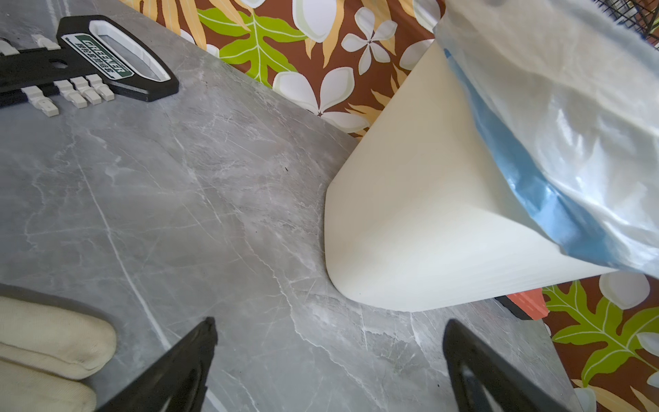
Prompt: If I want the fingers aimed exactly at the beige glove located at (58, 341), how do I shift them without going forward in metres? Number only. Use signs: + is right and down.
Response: -0.187, +0.064

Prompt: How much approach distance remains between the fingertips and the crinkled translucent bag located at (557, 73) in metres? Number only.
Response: 0.054

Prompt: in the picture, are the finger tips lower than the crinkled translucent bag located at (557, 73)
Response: yes

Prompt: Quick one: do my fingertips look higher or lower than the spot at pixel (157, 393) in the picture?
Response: higher

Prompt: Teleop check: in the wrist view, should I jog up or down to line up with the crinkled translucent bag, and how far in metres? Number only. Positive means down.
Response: -0.090

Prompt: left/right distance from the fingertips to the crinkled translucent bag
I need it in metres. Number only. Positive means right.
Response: +0.102

